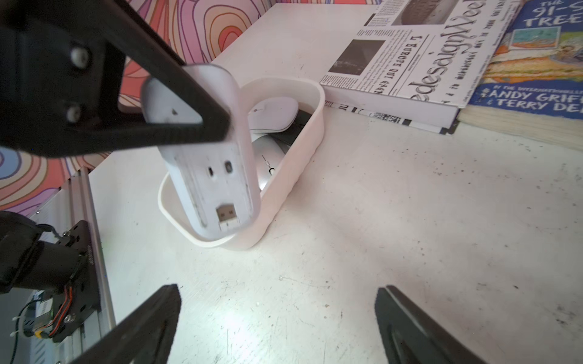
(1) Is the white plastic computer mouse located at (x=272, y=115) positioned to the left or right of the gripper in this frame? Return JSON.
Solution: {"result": "left"}
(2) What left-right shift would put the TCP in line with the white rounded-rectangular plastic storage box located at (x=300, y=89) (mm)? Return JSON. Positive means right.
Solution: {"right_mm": 27}
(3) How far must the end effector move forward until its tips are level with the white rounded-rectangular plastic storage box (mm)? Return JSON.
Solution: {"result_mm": 283}
